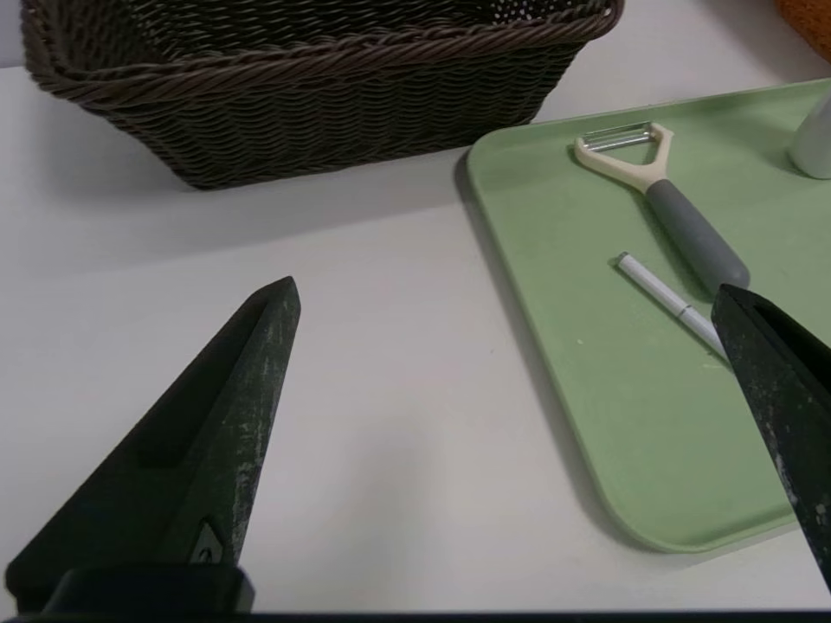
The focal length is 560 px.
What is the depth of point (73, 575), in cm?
5.9
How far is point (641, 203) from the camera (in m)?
0.346
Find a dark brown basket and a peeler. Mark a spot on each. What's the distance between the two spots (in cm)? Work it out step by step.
Dark brown basket: at (267, 89), depth ≈ 26.4 cm
Peeler: at (713, 260), depth ≈ 29.9 cm
Gap across the image ≈ 24.1 cm
Depth gap = 29.9 − 26.4 = 3.5 cm
Total distance = √(gap across the image² + depth gap²) = √(24.1² + 3.5²) = 24.4 cm
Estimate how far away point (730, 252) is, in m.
0.300
